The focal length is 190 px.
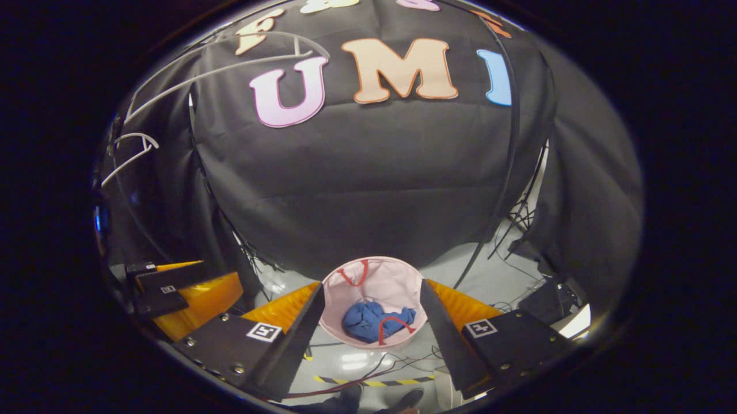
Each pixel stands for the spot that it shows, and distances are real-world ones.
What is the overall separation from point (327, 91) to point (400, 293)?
0.87 m

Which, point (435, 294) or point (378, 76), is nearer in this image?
point (435, 294)

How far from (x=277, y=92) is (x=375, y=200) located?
0.56m

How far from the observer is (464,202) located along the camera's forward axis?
2.242ft

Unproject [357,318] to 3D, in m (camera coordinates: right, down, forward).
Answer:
(-0.053, 0.528, 0.667)

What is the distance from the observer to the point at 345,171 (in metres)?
0.59

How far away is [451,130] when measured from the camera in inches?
19.51

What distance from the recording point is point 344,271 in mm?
640

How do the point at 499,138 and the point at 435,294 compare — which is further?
the point at 499,138

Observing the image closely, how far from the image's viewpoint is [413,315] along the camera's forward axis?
24.66 inches

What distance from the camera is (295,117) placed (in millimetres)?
471

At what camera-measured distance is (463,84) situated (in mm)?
385

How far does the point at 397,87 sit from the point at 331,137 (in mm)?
271

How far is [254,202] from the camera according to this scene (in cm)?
60.1

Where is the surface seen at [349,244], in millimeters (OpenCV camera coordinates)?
(-89, 168, 796)

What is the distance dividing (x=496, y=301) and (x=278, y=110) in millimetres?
1443

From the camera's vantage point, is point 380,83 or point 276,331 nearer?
point 276,331
